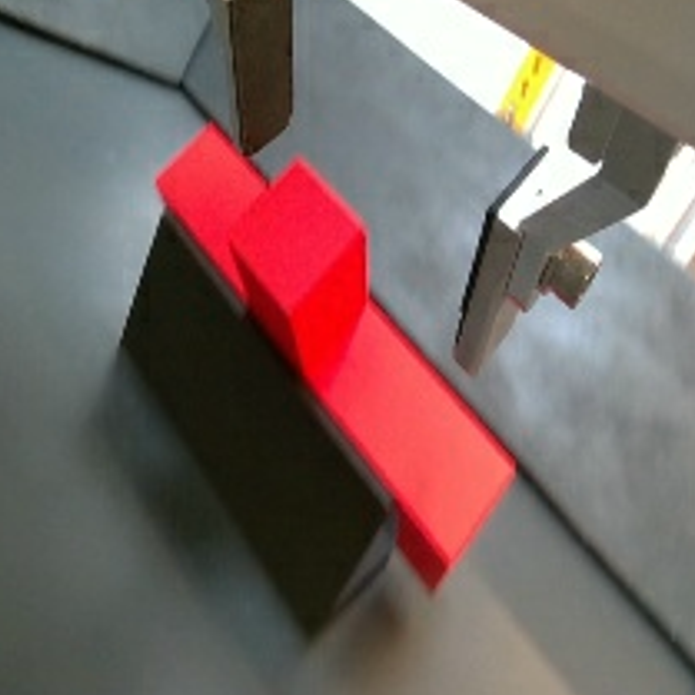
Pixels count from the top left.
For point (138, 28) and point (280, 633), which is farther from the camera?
point (138, 28)
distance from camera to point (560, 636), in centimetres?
26.2 centimeters
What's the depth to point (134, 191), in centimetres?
31.2 centimeters
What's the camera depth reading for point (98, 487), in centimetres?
16.3 centimeters
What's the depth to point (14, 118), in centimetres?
28.5 centimeters
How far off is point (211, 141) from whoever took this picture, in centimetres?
20.9 centimeters
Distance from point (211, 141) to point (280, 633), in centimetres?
14.3 centimeters
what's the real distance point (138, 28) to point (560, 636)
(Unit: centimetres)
48.4 centimeters
